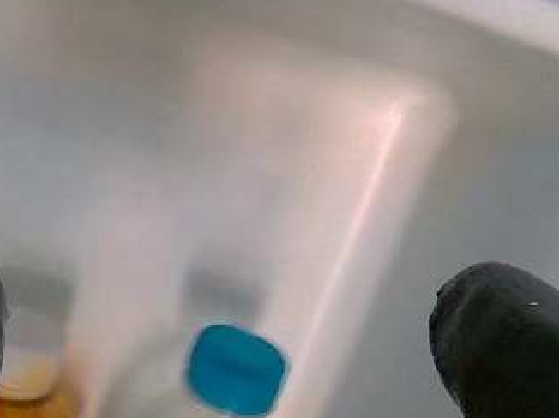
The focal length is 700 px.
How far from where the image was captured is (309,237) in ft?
0.768

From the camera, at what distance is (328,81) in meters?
0.217

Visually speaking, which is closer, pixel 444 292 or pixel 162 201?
pixel 444 292

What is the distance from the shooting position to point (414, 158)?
224 millimetres

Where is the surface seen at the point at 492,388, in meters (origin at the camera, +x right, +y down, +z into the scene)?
(0.026, 0.022, 0.089)

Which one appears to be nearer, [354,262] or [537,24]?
[537,24]

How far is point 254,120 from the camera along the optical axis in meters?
0.218

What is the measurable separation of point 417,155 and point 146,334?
0.106 m

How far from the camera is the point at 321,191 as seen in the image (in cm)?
23.0

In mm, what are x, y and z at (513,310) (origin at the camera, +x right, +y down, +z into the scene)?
(28, 12, 88)

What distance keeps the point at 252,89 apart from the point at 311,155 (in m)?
0.028

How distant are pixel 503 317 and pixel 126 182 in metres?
0.149

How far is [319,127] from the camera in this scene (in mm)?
223

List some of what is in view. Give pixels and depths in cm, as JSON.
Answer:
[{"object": "blue cap", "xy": [237, 370], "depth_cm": 19.6}]

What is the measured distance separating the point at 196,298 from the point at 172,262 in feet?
0.051

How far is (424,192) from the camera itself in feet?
0.723

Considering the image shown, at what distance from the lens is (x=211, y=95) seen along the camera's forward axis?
0.212m

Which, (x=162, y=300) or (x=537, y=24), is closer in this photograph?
(x=537, y=24)
